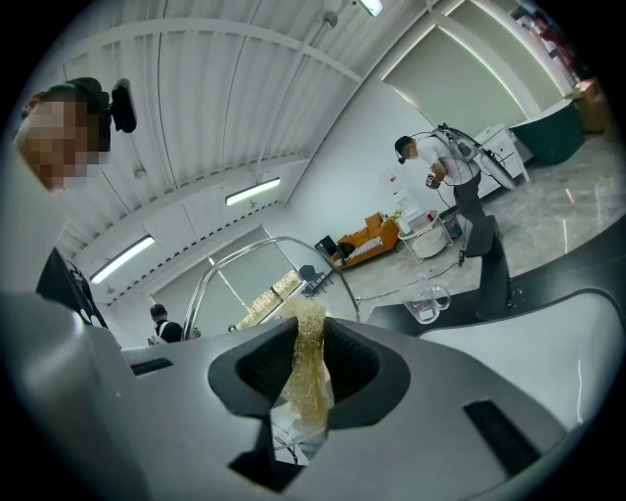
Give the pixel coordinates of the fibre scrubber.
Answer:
(302, 392)

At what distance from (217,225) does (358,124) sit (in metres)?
3.656

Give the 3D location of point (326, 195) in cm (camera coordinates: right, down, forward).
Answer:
(35.0, -127.6, 348.7)

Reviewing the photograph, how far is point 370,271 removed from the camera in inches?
103.04

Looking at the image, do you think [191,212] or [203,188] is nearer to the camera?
[203,188]

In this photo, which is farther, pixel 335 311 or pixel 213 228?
pixel 213 228

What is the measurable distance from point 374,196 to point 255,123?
7.877ft

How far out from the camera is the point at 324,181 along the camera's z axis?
3315 millimetres

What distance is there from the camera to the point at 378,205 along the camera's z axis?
2787mm

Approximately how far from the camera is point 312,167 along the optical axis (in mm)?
3304

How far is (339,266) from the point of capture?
351.7cm

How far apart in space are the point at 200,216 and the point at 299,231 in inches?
109.18

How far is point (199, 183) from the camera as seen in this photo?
172.0 cm

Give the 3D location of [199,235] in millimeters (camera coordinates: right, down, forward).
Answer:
(-2532, -271, 2847)

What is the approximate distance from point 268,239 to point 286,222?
2.741 ft

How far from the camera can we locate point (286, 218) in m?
4.493

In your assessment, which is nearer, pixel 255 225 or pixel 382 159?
pixel 382 159

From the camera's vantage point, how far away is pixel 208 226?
288.7 centimetres
